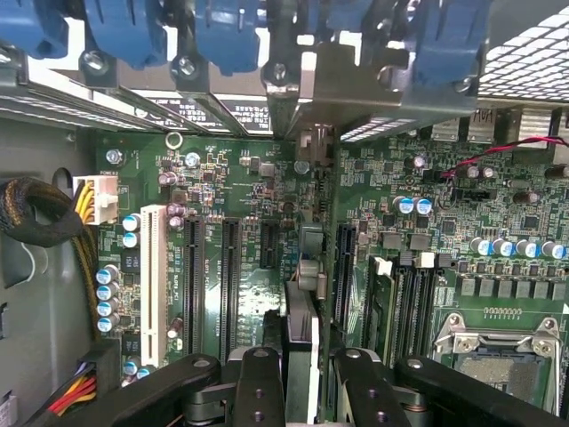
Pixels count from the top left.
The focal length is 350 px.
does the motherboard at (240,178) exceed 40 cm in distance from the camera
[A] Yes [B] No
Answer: B
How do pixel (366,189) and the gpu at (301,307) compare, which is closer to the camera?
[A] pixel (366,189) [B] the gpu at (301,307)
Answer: B
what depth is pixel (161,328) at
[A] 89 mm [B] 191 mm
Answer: B
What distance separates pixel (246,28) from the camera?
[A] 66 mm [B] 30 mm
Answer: A
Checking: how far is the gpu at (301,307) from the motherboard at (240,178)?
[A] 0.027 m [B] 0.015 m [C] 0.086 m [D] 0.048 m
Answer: C
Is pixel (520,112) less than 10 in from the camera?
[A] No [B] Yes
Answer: B
